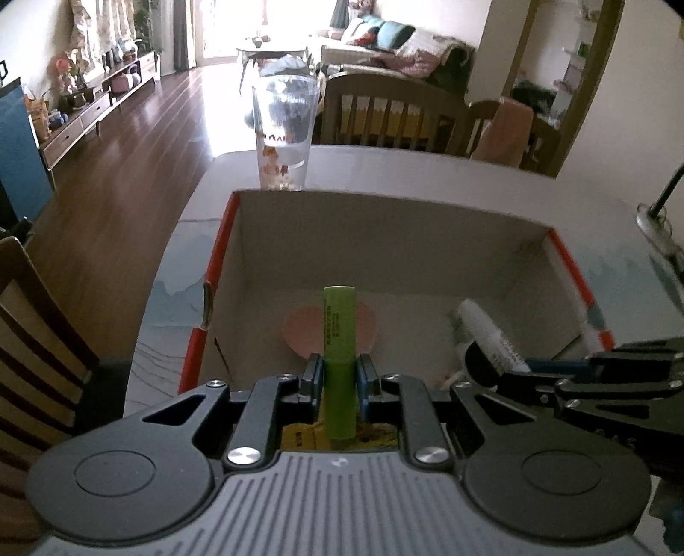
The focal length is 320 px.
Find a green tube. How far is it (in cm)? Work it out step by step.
Location: (338, 298)
Edges: (339, 286), (339, 439)
Size in pixels = 439 − 286 = 153 px
Real size ≈ 7.6 cm
Distance from the camera = focal length × real size / size in pixels = 320 × 7.6 / 153 = 15.9 cm
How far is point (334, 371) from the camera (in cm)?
14.8
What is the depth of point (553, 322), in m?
0.24
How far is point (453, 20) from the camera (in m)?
1.67
